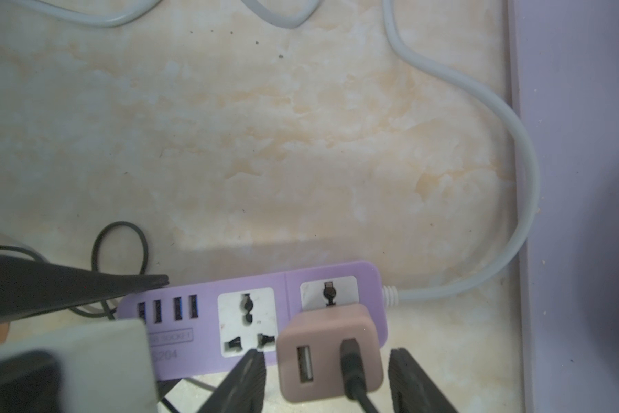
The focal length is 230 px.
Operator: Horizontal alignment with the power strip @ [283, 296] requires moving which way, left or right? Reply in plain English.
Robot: Horizontally, the power strip @ [283, 296] is offset from the gripper to the left.
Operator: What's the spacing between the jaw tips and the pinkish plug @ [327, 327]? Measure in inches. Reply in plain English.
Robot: From the fingertips, the distance to the pinkish plug @ [327, 327] comes to 0.3 inches.
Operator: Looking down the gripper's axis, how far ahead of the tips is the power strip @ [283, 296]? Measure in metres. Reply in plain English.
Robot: The axial distance from the jaws to the power strip @ [283, 296] is 0.033 metres.
